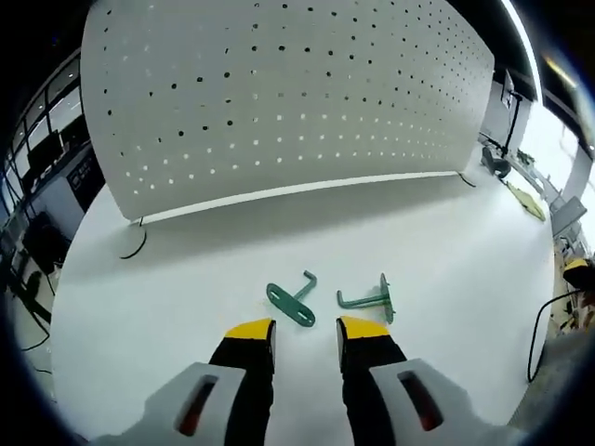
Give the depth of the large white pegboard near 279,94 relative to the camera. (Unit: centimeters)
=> roughly 16.2 cm
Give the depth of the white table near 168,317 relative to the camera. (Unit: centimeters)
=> roughly 12.6 cm
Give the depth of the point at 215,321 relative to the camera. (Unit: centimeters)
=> roughly 13.1 cm
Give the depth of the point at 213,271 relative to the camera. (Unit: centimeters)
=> roughly 16.4 cm
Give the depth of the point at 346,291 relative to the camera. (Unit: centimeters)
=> roughly 16.0 cm
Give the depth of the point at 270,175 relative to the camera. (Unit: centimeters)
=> roughly 22.7 cm
